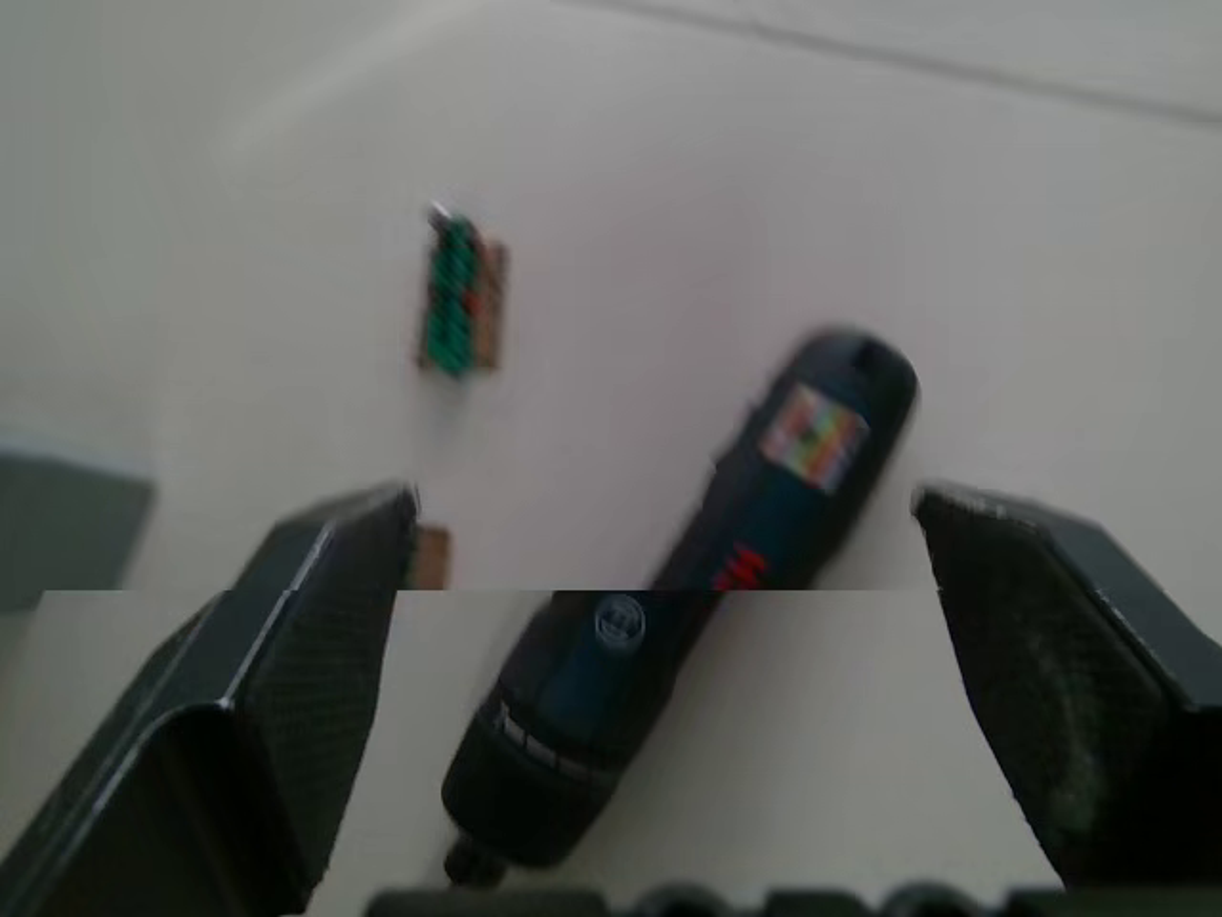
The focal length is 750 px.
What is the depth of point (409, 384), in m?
0.230
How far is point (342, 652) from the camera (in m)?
0.077
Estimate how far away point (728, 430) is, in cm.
20.7
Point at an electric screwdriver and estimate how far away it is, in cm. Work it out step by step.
Pixel: (579, 696)
Edges: (461, 835), (893, 350)
Apparent size = √((893 − 461)² + (835 − 350)²) = 649 px
Physical size ≈ 16.2 cm
Depth = focal length × physical size / apparent size = 750 × 16.2 / 649 = 18.7 cm
